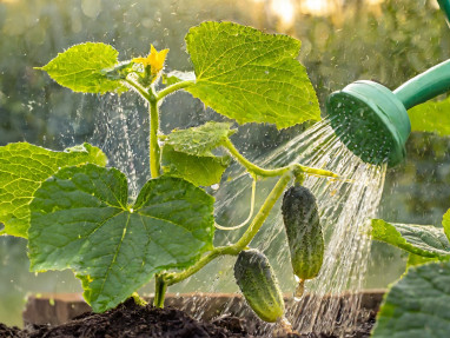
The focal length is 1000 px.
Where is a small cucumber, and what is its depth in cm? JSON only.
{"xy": [303, 232], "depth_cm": 96.3}
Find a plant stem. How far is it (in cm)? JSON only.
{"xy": [244, 237], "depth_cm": 100.0}
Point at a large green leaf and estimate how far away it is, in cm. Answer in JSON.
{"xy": [116, 229], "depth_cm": 92.4}
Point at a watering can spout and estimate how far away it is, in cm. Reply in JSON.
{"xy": [388, 110], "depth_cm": 89.1}
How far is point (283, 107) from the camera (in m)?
1.053
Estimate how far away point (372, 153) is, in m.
0.939
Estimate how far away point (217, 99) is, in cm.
105.0
